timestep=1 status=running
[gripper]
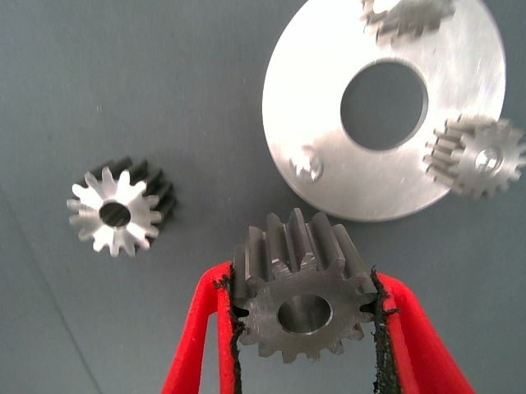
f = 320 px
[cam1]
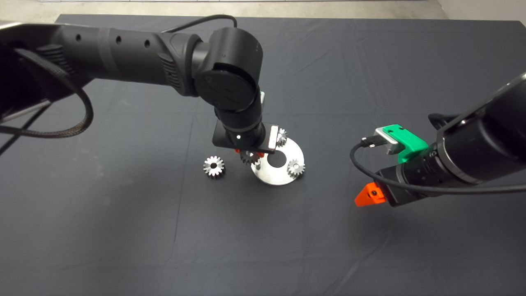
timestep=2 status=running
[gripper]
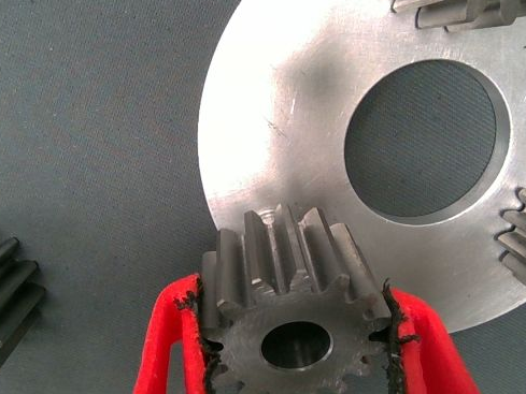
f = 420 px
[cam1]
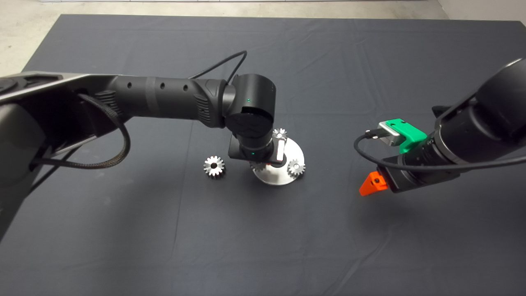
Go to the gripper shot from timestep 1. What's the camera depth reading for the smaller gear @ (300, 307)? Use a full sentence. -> As far as I can tell, the smaller gear @ (300, 307) is 9.3 cm from the camera.
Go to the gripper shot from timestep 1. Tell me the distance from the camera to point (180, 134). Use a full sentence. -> Seen from the camera, point (180, 134) lies at a depth of 18.9 cm.
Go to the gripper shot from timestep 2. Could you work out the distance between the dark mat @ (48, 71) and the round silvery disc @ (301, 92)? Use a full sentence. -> The distance from the dark mat @ (48, 71) to the round silvery disc @ (301, 92) is 7.5 cm.
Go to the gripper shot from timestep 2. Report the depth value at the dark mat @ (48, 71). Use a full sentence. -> The image puts the dark mat @ (48, 71) at a depth of 12.2 cm.
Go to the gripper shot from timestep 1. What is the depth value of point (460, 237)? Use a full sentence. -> The distance from the camera to point (460, 237) is 22.4 cm.
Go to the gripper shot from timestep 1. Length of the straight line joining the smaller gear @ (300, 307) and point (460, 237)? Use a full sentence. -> A string stretched from the smaller gear @ (300, 307) to point (460, 237) would measure 18.2 cm.
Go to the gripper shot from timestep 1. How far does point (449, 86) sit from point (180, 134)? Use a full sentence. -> Point (180, 134) and point (449, 86) sit about 15.7 cm from each other.
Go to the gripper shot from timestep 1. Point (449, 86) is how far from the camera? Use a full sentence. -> From the lens, point (449, 86) is about 18.1 cm away.
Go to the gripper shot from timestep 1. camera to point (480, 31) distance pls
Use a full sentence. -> Seen from the camera, point (480, 31) lies at a depth of 17.2 cm.
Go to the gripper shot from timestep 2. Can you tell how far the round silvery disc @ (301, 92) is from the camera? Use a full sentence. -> In camera coordinates, the round silvery disc @ (301, 92) has a depth of 12.3 cm.
